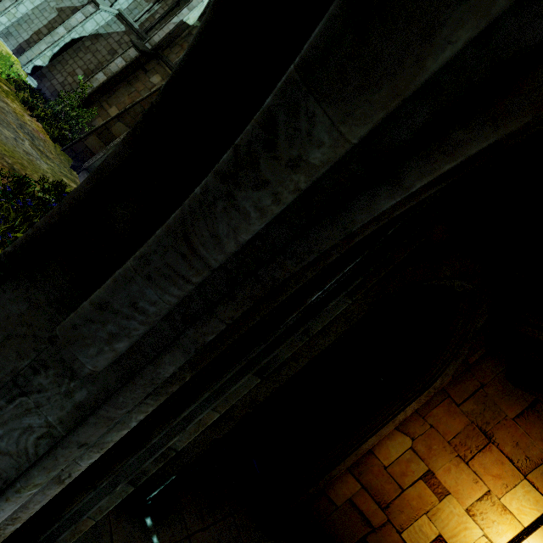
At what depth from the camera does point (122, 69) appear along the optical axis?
12.8 metres

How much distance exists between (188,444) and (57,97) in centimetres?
1742

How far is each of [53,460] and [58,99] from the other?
1820 cm

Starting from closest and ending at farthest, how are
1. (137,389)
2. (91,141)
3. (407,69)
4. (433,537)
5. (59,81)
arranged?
1. (407,69)
2. (137,389)
3. (433,537)
4. (91,141)
5. (59,81)

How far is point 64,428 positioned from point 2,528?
23.2 inches

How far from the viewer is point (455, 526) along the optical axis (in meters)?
5.23

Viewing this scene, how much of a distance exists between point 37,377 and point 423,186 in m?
1.21

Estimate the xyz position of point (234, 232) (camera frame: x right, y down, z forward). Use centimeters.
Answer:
(-8, -8, 60)

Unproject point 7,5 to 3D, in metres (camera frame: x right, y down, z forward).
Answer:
(-13.57, -13.66, 13.95)

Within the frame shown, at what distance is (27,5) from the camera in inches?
562

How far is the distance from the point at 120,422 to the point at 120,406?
24cm

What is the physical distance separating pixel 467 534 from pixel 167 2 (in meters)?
22.4

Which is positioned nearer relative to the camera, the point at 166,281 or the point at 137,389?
the point at 166,281

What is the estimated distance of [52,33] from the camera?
13.4 m

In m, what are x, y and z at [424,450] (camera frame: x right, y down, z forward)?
(3.08, 3.59, 5.46)

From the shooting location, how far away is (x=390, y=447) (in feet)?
18.0

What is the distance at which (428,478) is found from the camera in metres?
5.43

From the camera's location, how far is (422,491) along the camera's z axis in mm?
5426

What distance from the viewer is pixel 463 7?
0.97 feet

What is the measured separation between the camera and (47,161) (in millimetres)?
8805

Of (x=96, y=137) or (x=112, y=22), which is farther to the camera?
(x=112, y=22)

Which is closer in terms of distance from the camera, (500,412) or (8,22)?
(500,412)

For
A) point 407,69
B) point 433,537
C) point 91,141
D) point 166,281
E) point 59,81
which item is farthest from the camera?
point 59,81
